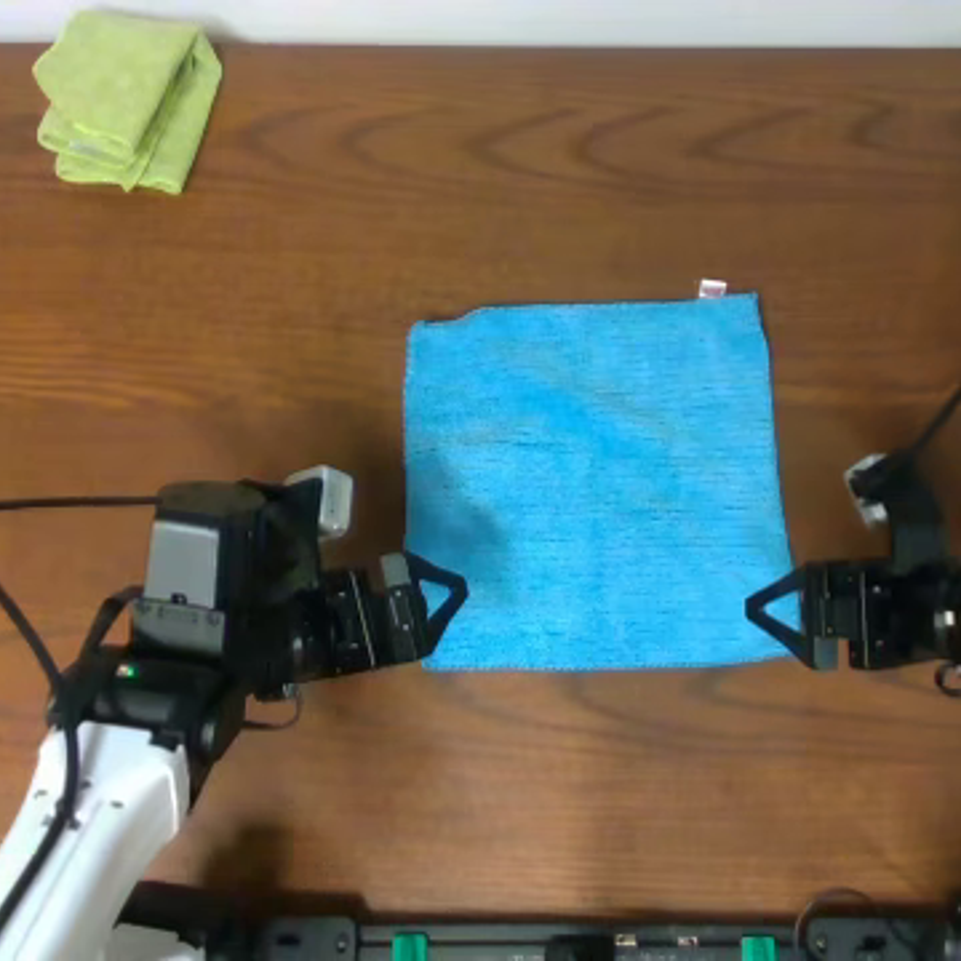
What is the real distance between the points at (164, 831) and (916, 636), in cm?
42.9
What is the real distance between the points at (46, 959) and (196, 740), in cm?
13.4
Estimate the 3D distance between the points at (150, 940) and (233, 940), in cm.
5.4
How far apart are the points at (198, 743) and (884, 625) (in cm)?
39.5
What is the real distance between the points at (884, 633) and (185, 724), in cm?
40.0
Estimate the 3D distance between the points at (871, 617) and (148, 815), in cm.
41.2
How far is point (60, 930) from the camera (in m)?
0.48
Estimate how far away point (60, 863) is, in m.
0.51
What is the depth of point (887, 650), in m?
0.73
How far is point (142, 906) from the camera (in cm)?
68.7
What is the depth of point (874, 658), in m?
0.72
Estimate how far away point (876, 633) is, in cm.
71.9
